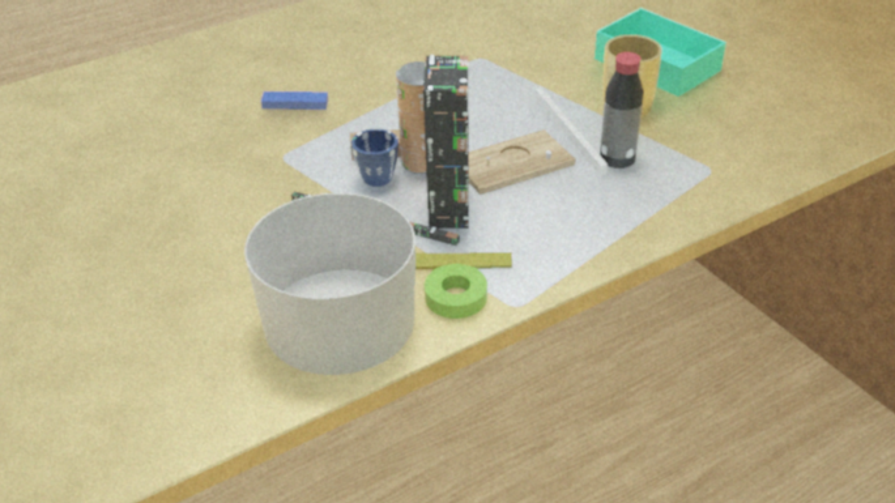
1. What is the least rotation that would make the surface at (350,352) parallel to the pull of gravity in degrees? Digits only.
3
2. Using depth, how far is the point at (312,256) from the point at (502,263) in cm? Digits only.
21
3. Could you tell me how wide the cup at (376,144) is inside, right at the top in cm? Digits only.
5
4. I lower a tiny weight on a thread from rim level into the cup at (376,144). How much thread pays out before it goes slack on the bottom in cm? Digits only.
5
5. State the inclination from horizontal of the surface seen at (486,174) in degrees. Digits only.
0
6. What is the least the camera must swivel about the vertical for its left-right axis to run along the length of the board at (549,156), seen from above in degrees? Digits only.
27
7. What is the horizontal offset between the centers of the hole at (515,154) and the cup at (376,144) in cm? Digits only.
18
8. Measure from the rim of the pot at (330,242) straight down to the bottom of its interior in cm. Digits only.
10
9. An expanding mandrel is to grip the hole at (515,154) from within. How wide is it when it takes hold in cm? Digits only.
4
